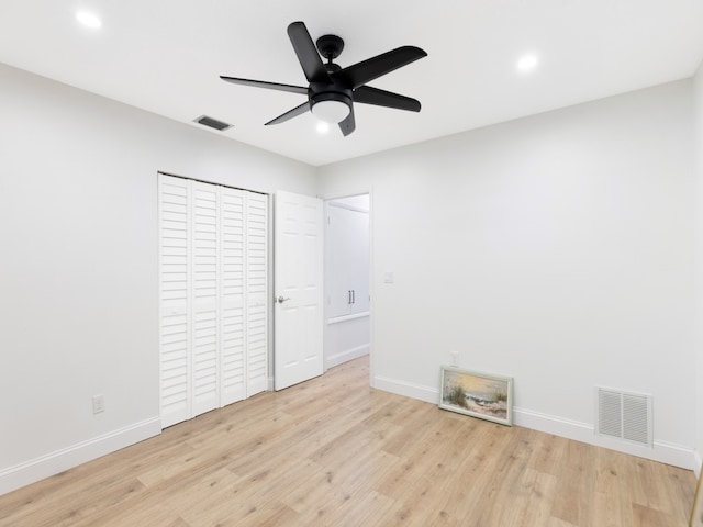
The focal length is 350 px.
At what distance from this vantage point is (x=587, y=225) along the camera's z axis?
2.70 meters

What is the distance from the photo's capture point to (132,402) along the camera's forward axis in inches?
108

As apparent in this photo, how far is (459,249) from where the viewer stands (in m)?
3.34

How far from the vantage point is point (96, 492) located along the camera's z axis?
84.2 inches

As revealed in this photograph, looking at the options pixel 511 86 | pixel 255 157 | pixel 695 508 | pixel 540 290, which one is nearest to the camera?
pixel 695 508

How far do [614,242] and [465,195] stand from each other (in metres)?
1.24

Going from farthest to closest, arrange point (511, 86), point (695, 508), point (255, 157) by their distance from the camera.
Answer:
point (255, 157), point (511, 86), point (695, 508)

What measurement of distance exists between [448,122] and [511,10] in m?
1.36

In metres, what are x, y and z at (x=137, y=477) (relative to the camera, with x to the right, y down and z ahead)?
(-1.41, 1.41, 2.29)

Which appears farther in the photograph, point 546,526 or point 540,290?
point 540,290

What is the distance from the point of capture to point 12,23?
1818 mm

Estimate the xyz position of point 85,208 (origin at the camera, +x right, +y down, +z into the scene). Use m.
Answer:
(-1.92, -0.40, 2.50)

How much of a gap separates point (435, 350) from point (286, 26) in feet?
9.66

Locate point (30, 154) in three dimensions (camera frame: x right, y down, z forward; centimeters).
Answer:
(-210, -71, 226)

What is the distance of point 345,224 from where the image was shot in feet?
16.3

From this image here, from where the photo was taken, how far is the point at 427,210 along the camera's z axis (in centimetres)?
355

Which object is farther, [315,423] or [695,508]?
[315,423]

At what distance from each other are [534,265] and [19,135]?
3.84m

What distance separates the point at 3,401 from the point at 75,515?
0.84 meters

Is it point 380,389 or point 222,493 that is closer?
point 222,493

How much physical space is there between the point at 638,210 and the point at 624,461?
5.87ft

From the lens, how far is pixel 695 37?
1.94 meters

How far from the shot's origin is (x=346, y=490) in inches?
84.2
